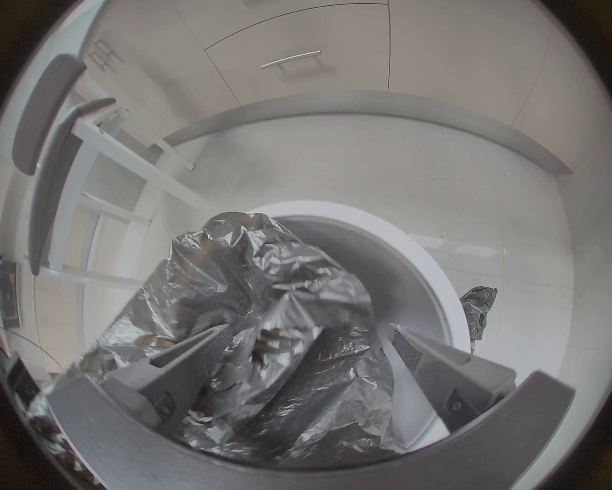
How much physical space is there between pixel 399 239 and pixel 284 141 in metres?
0.519

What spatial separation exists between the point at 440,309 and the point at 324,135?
51.7cm

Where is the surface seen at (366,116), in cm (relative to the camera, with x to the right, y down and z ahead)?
(19.3, -40.7, 42.5)

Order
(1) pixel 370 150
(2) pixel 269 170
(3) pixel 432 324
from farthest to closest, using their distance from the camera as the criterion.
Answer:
(2) pixel 269 170, (1) pixel 370 150, (3) pixel 432 324

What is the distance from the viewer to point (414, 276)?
0.291 feet

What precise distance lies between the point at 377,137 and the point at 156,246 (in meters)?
0.880

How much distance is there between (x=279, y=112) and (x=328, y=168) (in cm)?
33.9

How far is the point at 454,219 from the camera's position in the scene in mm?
290

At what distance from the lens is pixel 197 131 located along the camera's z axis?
63.1 cm

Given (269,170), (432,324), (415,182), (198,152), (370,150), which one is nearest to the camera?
(432,324)

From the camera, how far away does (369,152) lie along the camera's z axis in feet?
1.265

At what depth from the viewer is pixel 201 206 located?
36.5 centimetres

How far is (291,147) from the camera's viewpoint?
457 millimetres

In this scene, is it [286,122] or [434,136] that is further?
[286,122]

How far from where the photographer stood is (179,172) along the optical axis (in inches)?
24.31

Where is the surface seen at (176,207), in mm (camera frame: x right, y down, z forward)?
(-513, -150, 547)

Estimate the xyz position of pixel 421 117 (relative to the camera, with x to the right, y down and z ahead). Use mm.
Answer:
(360, -395, 363)

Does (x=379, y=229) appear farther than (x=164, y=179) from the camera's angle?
No

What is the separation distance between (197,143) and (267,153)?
0.488 m

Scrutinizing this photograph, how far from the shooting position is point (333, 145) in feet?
1.380

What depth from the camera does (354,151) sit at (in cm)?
39.8

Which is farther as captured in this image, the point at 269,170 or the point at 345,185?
the point at 269,170
